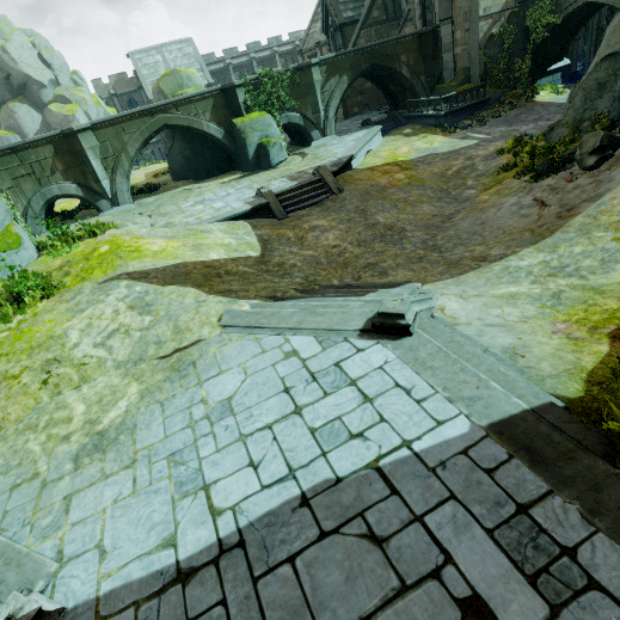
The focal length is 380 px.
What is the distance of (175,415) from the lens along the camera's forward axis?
6.37m

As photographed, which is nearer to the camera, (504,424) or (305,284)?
(504,424)

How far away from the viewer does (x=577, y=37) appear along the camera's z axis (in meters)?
29.1

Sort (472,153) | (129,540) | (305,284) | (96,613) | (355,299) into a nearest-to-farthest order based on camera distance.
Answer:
1. (96,613)
2. (129,540)
3. (355,299)
4. (305,284)
5. (472,153)

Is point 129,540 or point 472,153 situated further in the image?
point 472,153

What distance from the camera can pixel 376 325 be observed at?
676 centimetres

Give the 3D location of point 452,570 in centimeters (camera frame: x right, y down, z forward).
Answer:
(132, 241, 371)

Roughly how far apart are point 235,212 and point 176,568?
13.9 meters

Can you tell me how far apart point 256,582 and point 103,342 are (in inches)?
251

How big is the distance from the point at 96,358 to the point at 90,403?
127 cm

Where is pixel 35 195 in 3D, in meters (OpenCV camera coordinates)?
(-15.44, -6.48, 20.82)

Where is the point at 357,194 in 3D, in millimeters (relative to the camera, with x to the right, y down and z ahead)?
(2110, -5176, 16781)

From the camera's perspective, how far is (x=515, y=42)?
25241 mm

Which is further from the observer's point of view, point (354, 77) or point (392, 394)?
point (354, 77)

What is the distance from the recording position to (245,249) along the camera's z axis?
44.4 ft

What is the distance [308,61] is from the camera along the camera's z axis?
23225 mm

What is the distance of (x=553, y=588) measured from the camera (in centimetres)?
344

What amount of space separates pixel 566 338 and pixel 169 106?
23.3m

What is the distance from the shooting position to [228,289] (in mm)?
10131

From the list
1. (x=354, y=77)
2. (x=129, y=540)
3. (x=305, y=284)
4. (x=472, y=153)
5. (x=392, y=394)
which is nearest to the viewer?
(x=129, y=540)

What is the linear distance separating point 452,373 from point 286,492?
2869mm

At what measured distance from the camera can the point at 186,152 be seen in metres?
24.5

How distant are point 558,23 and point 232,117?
827 inches
